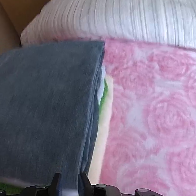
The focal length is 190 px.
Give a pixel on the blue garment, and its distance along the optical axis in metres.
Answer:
[29,107], 0.247 metres

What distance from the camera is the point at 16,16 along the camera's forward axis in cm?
127.2

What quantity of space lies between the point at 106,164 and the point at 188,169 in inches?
6.64

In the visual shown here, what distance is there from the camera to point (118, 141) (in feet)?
1.27

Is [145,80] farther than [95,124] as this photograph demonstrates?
Yes

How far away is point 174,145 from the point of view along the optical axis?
1.202 ft

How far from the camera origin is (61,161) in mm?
202

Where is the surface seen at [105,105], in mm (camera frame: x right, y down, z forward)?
(16, 15, 415)

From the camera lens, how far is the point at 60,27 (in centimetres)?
60.0

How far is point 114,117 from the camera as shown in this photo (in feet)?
1.41

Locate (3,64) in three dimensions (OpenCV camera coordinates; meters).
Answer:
(-0.175, -0.070, 0.331)

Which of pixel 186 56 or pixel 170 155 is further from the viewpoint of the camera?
pixel 186 56

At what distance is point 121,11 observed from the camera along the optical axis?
54.5 cm

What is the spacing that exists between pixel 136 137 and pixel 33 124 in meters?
0.23

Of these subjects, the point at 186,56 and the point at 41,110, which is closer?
the point at 41,110

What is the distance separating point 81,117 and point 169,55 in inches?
16.34

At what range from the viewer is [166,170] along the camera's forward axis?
1.098 ft

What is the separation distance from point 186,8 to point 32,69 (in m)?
0.49
